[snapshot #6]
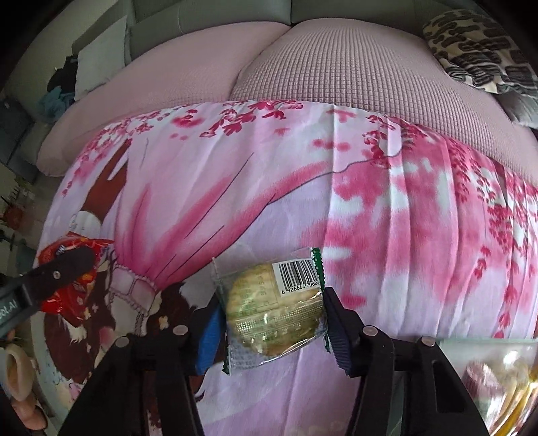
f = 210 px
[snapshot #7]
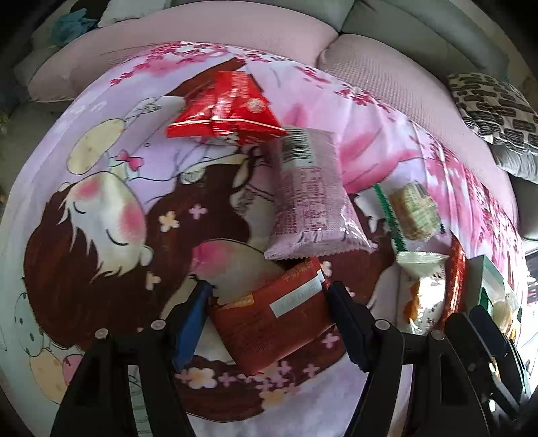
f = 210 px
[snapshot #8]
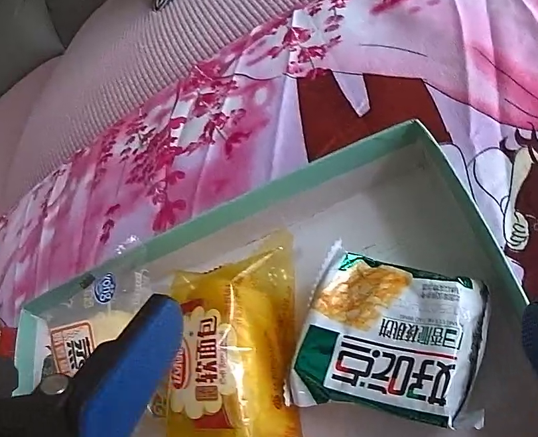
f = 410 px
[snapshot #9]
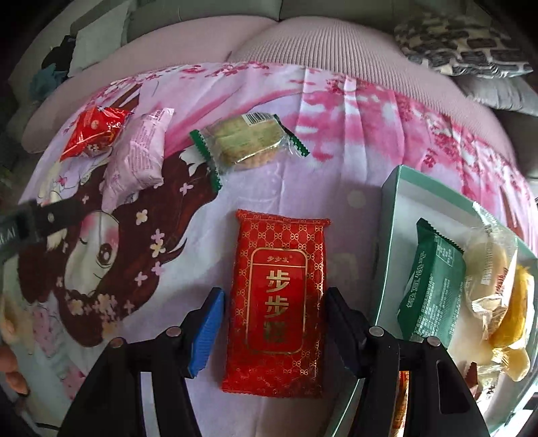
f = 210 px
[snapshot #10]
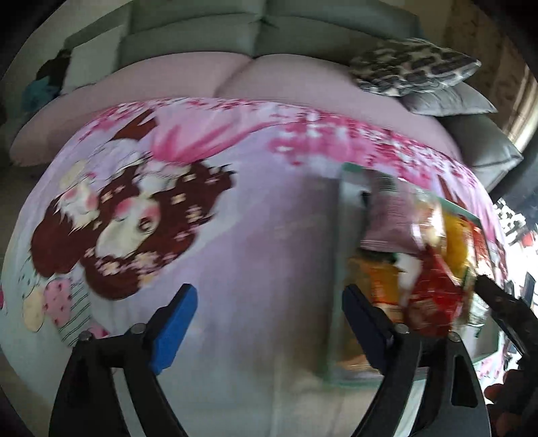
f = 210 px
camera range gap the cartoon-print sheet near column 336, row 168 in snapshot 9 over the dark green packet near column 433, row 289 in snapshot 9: 60 millimetres
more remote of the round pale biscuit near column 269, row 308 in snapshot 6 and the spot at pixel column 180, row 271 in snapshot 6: the spot at pixel column 180, row 271 in snapshot 6
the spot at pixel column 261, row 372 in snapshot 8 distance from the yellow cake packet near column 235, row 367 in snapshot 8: 10 millimetres
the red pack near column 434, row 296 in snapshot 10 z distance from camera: 116 millimetres
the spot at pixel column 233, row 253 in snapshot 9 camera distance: 132 millimetres
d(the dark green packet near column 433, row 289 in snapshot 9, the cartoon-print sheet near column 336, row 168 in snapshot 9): 115 millimetres
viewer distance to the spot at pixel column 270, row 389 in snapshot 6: 109 millimetres
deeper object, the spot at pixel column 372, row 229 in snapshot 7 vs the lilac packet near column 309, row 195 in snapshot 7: the spot at pixel column 372, row 229 in snapshot 7
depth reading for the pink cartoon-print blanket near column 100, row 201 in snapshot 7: 116 millimetres
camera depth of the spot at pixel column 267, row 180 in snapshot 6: 156 millimetres
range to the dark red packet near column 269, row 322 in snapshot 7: 100 millimetres
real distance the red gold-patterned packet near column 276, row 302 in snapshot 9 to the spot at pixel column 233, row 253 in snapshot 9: 46 millimetres
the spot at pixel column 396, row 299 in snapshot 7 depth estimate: 134 millimetres
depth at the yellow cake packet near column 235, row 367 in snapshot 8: 138 millimetres
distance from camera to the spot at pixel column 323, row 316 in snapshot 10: 168 millimetres
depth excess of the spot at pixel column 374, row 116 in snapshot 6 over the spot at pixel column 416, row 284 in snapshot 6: 56 millimetres
